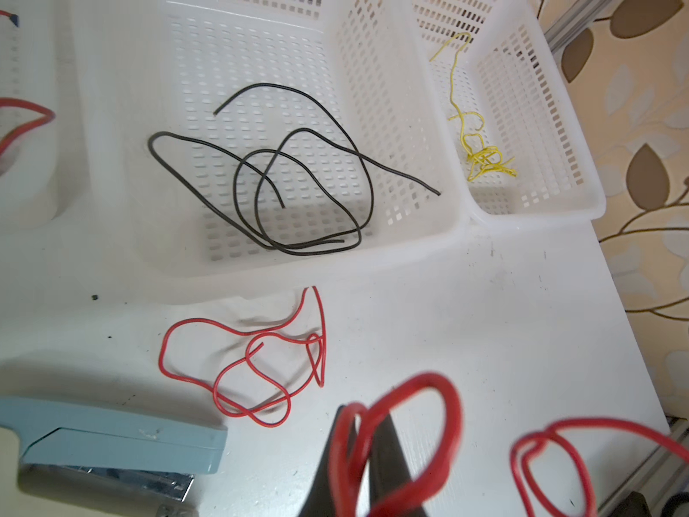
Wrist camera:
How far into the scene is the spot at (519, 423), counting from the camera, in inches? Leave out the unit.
13.5
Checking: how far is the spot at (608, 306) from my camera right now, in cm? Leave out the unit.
46.9
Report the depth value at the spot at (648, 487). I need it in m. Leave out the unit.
0.394
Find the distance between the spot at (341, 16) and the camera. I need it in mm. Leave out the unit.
358
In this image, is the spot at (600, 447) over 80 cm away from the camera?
nope
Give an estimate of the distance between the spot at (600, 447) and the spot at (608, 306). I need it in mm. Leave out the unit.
215
